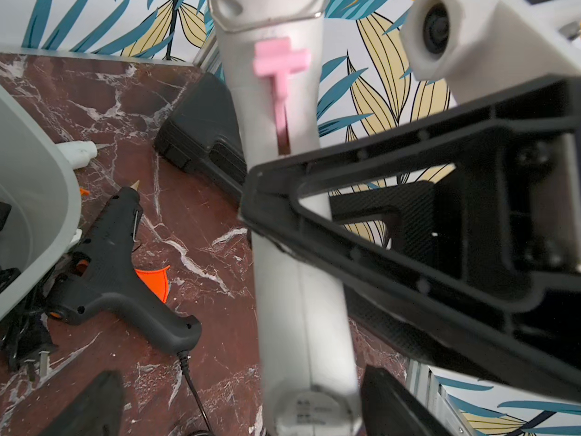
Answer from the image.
The camera is separated from the black glue gun at (x=111, y=274) by 11 inches.
The point at (x=76, y=296) has a depth from the camera of 10 inches.
The range from the camera to the point at (x=2, y=16) is 13 inches.
Depth-wise, of the point at (x=502, y=29) and the point at (x=81, y=2), the nearer is the point at (x=502, y=29).
